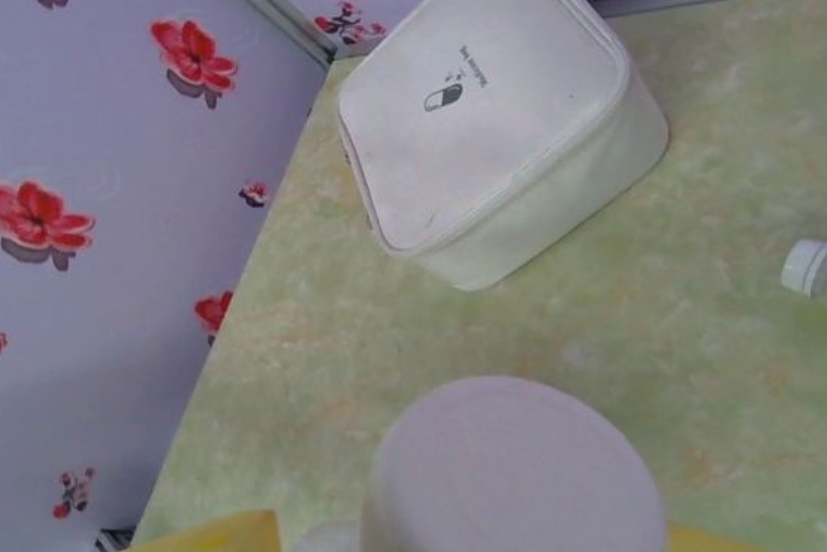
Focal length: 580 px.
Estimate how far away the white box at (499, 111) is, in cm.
43.1
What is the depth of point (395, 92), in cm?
52.7
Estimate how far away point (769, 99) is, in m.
0.406
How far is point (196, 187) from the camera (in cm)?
76.7
